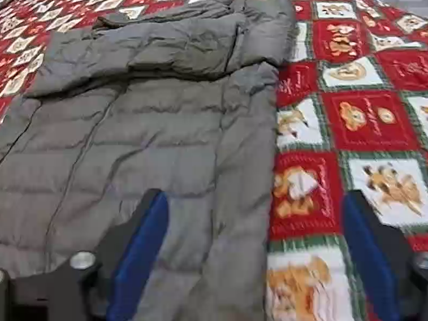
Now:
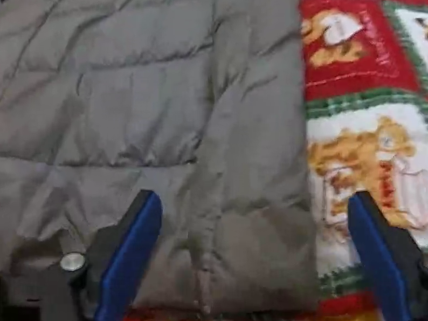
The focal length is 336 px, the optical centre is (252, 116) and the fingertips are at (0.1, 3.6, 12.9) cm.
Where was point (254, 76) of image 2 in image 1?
[237, 228]
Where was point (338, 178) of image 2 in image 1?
[282, 292]
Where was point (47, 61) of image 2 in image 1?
[94, 186]
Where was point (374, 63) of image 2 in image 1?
[319, 214]
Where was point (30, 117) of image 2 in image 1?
[86, 231]
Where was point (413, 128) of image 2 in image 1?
[333, 264]
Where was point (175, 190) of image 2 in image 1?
[188, 290]
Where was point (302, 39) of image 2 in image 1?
[273, 194]
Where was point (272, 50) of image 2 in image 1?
[251, 209]
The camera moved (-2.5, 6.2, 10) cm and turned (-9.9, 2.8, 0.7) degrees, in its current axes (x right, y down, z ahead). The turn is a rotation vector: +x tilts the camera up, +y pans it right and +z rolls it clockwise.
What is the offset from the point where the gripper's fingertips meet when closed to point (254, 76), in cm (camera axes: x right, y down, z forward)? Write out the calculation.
In image 1: (237, 228)
Lens distortion: small
With the camera's turn undone = (237, 228) rotated by (9.9, -2.8, -0.7) degrees = (222, 167)
Parallax in y = 167 - 76 = 91 px
Pixels from centre = 167 - 116 = 51 px
Depth = (focal length × move down - pixels from centre × move ahead) / parallax = (336 × 6.2 - 51 × 10) / 91 = (2083.2 - 510) / 91 = 1573.2 / 91 = 17.3 cm
Right of the camera = (x - centre x) × depth / focal length = (254 - 252) × 17.3 / 336 = 0.1 cm
Down from the camera = (y - centre y) × depth / focal length = (76 - 116) × 17.3 / 336 = -2.1 cm
Offset = (right, down, depth) - fingertips = (0.1, -2.1, 17.3) - (0.1, 3.6, 12.9) = (0.0, -5.7, 4.4) cm
Is that point where the fingertips would close? no
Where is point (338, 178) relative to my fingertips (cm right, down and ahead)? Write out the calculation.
In image 1: (282, 292)
Lens distortion: significant, but it mostly cancels in the depth
With the camera's turn undone = (282, 292) rotated by (9.9, -2.8, -0.7) degrees = (266, 223)
Parallax in x = 266 - 338 = -72 px
Pixels from centre = 266 - 252 = 14 px
Depth = (focal length × move right - pixels from centre × move ahead) / parallax = (336 × (-2.5) - 14 × 10) / (-72) = (-840 - 140) / (-72) = -980 / (-72) = 13.6 cm
Right of the camera = (x - centre x) × depth / focal length = (338 - 252) × 13.6 / 336 = 3.5 cm
Down from the camera = (y - centre y) × depth / focal length = (178 - 116) × 13.6 / 336 = 2.5 cm
Offset = (right, down, depth) - fingertips = (3.5, 2.5, 13.6) - (0.1, 3.6, 12.9) = (3.4, -1.1, 0.7) cm
Is that point where the fingertips would close? maybe
